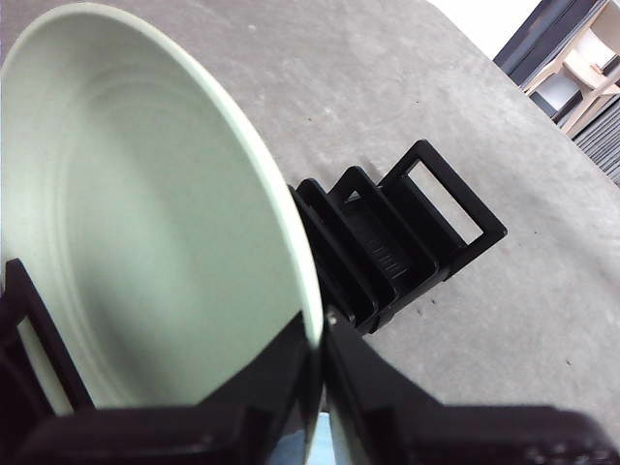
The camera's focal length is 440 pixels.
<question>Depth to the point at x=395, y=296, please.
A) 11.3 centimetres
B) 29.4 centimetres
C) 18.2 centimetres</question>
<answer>B</answer>
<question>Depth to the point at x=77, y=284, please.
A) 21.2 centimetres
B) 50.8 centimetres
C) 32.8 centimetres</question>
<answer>A</answer>
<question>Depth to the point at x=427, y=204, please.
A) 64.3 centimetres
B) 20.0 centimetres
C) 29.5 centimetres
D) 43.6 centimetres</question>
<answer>D</answer>
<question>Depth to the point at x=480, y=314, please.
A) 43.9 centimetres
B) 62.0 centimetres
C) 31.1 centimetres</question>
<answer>A</answer>
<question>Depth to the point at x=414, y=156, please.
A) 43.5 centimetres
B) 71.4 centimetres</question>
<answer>A</answer>
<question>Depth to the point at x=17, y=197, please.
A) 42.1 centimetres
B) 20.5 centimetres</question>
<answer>B</answer>
